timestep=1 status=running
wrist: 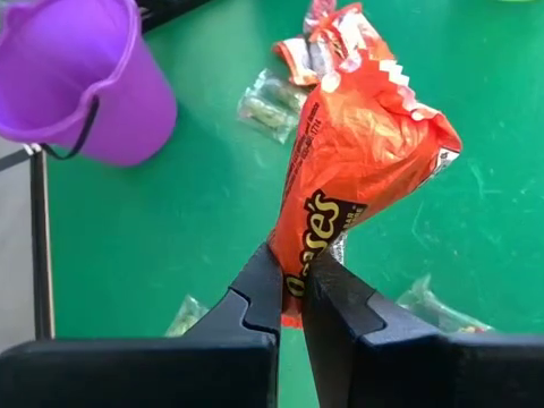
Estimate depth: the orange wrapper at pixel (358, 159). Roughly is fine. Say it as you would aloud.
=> Eight centimetres
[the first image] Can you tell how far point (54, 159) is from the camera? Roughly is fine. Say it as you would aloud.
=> Forty-six centimetres
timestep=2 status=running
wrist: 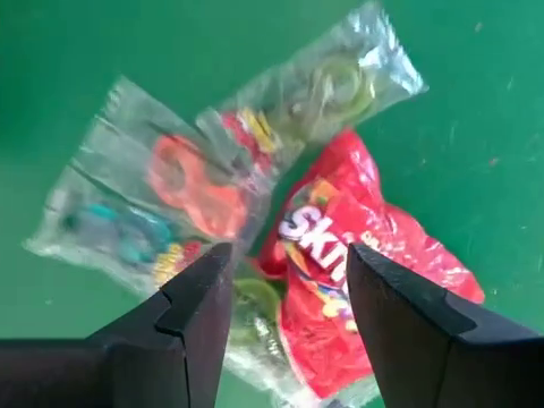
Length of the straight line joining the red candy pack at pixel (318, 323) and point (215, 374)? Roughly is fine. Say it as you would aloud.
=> Five centimetres
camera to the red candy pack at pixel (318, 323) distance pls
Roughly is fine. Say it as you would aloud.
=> Thirteen centimetres
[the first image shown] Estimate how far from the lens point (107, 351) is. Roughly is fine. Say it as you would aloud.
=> Three centimetres
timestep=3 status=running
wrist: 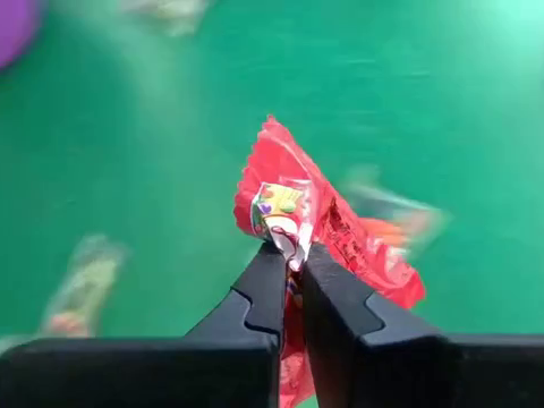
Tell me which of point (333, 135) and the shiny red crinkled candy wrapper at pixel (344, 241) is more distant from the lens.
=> Point (333, 135)
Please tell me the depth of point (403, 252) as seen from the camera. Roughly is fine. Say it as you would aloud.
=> Twenty-seven centimetres
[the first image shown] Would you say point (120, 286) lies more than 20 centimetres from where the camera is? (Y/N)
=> Y
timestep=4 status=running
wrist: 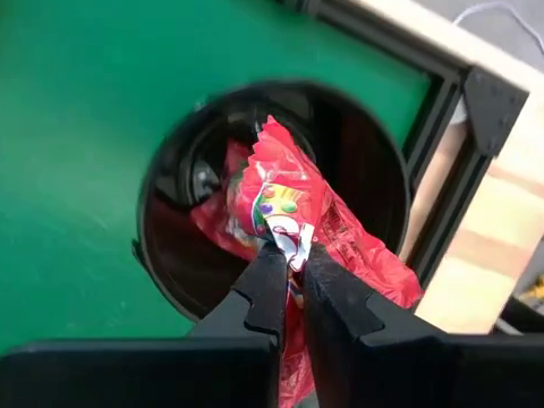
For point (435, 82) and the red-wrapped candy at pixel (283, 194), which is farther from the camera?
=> Point (435, 82)
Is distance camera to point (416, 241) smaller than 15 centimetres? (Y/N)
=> N
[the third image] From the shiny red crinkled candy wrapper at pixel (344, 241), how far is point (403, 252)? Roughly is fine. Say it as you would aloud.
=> Seventeen centimetres
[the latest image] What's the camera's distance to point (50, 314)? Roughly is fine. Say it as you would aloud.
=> Thirty centimetres
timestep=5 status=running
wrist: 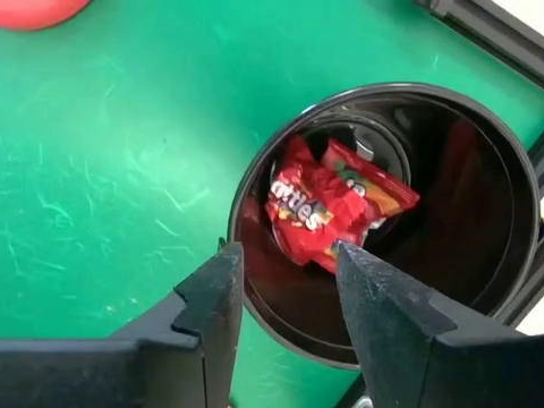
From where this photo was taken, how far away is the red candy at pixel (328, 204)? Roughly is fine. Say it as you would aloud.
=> Twenty-four centimetres
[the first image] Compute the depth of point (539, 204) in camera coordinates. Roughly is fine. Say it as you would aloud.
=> Thirty centimetres
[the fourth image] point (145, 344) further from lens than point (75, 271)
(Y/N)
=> N
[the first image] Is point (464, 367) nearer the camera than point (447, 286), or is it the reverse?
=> Point (464, 367)
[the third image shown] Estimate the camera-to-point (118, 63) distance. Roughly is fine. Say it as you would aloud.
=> Thirty-one centimetres
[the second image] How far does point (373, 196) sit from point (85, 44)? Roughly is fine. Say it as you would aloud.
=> Thirteen centimetres
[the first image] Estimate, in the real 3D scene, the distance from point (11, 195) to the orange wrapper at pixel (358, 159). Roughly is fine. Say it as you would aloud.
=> One hundred ninety-five centimetres
